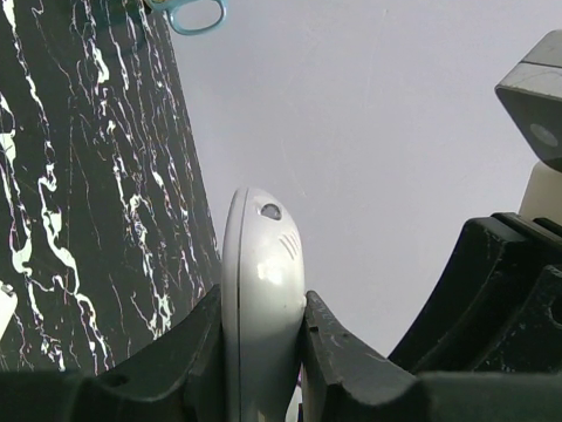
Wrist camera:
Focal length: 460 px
Camera distance of the spot at pixel (180, 365)? In centimeters, please. Number only.
Answer:
8.3
Say how far the spot at pixel (305, 35) is from the spot at pixel (109, 113). In centimeters, please. Number only.
Answer:
40.7
Depth check: is the spot at pixel (122, 224) in front of the spot at pixel (2, 383) from the camera's point of view?
Answer:
no
Estimate how far the spot at pixel (2, 383) lies from the spot at pixel (516, 251) in the physical scene. In centimeters, please. Number only.
Answer:
15.1
Of the two, the spot at pixel (430, 21) and the spot at pixel (516, 251), which one is farther back?
Answer:
spot at pixel (430, 21)
Depth-wise, which is further back, the spot at pixel (109, 113) or the spot at pixel (305, 35)?
Answer:
spot at pixel (305, 35)
